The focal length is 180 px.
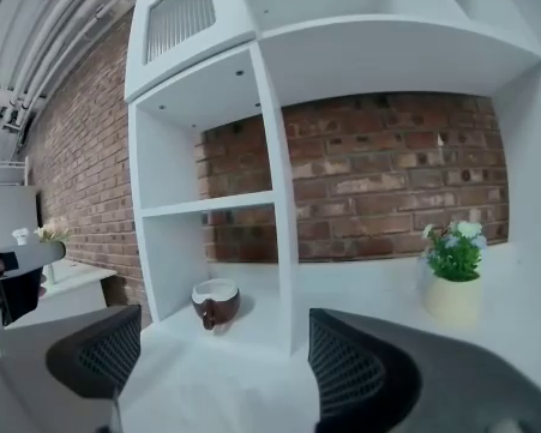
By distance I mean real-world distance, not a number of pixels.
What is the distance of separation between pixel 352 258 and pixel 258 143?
1.435 feet

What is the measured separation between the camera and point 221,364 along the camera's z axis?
0.22 m

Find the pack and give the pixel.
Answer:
(216,420)

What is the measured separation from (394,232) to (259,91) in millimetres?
503

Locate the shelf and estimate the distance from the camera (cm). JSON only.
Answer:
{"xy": [204, 205], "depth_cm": 25.6}

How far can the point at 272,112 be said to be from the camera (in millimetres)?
229

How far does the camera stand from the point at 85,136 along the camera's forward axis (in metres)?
0.70

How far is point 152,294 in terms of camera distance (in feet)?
0.96

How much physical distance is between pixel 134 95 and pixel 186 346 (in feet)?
1.64

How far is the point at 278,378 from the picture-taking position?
202mm

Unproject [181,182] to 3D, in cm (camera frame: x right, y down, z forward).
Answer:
(-21.9, -8.7, 41.3)

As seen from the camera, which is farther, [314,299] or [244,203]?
[314,299]

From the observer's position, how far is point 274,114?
0.23 meters

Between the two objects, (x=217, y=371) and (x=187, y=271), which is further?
(x=187, y=271)

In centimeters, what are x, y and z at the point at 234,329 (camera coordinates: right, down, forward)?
(-5.9, 21.3, 30.3)

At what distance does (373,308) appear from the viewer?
14.12 inches

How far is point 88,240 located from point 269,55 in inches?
50.28

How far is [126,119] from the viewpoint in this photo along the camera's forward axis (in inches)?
24.67

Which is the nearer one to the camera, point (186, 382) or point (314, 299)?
point (186, 382)
